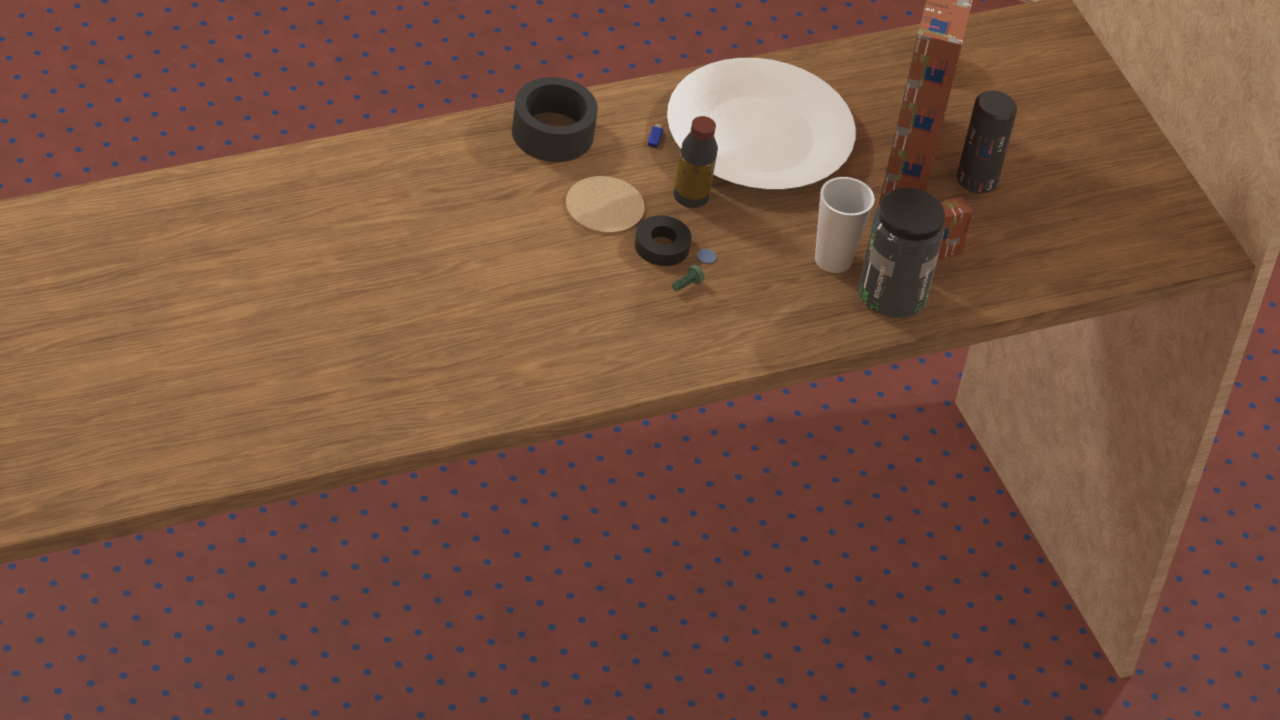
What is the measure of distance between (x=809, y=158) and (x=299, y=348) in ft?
2.384

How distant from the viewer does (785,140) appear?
4607mm

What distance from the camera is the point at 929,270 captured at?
4.373m

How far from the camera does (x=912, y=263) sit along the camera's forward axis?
14.257 ft

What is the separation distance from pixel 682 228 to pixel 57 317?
2.506ft

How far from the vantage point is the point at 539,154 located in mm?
4531

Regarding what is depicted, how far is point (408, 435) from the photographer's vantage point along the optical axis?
13.783 ft

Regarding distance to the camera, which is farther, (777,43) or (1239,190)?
(777,43)

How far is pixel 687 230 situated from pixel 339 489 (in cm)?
96.6

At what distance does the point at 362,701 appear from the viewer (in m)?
4.964

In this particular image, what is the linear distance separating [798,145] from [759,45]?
1386 millimetres

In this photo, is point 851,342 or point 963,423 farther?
point 963,423

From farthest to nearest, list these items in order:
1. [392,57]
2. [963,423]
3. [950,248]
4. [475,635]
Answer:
1. [392,57]
2. [963,423]
3. [475,635]
4. [950,248]

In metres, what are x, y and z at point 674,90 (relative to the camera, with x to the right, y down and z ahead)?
(0.044, -0.340, 4.616)

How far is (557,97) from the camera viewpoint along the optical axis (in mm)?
4579

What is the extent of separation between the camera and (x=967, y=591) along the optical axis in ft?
17.134

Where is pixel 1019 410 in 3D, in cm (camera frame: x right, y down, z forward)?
(54.7, 7.3, 527.2)
